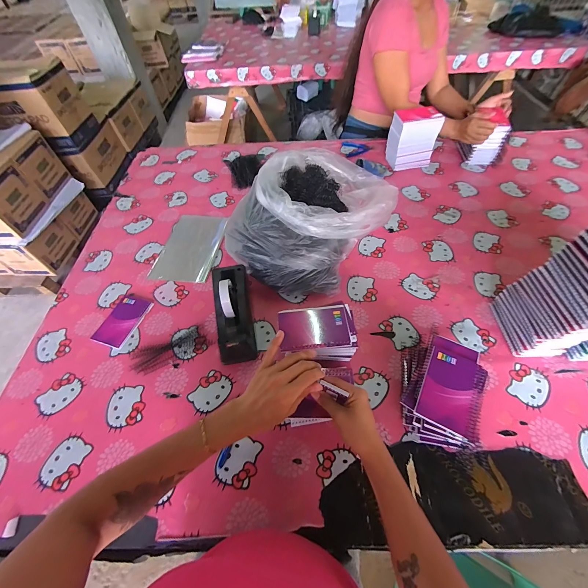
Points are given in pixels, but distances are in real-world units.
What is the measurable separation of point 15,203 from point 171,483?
2.04 m

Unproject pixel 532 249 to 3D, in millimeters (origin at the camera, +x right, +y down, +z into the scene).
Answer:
(661, -124, 764)

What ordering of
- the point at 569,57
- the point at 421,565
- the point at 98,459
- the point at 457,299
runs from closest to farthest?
the point at 421,565 < the point at 98,459 < the point at 457,299 < the point at 569,57

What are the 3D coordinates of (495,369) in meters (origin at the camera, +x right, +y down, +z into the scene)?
(0.421, 0.158, 0.577)

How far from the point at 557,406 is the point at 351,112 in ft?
3.90

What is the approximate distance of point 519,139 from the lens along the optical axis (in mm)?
1077

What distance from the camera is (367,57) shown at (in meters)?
0.97

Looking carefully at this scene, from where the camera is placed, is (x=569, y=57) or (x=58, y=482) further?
(x=569, y=57)

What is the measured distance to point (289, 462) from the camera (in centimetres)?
49.9

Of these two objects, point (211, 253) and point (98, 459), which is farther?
point (211, 253)

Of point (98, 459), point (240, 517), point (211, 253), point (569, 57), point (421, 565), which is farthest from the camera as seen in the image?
point (569, 57)

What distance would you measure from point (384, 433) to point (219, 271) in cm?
48.4

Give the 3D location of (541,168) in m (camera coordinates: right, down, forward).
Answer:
(0.872, -0.442, 0.973)

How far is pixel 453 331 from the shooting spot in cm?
63.7

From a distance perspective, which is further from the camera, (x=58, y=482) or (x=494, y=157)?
(x=494, y=157)

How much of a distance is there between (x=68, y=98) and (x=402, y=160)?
241.4cm

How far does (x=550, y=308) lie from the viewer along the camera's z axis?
1.668 ft

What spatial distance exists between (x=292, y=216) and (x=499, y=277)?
563mm

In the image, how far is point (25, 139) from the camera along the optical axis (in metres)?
1.70

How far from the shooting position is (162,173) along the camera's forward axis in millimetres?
1055

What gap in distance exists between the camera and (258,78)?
183.6 centimetres

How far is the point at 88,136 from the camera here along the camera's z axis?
2.09 metres

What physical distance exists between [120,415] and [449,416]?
61.2 cm
